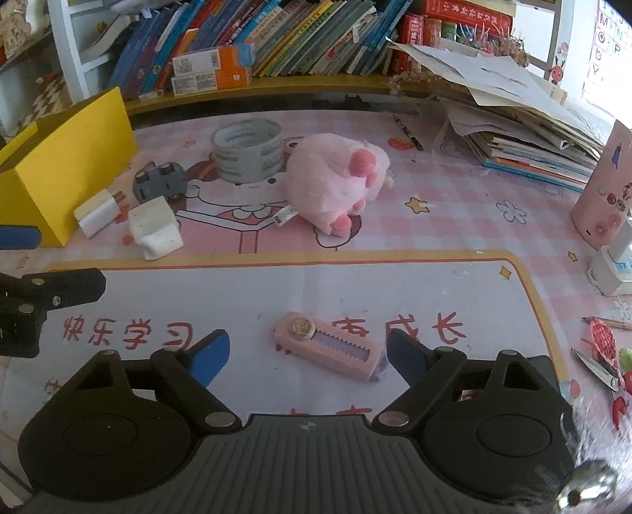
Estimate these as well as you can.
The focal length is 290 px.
1. Between point (127, 414) and the pink utility knife near (329, 346), which is further from where the shot was taken?
The pink utility knife near (329, 346) sits farther back.
2. Between point (325, 284) and point (204, 217), which is further from where the shot was taken?
Point (204, 217) sits farther back.
3. Between point (533, 265) and point (484, 322), which is further from where the shot was taken?
Point (533, 265) sits farther back.
4. What distance separates point (81, 256) from the camera? (in meters)
I'd estimate 0.250 m.
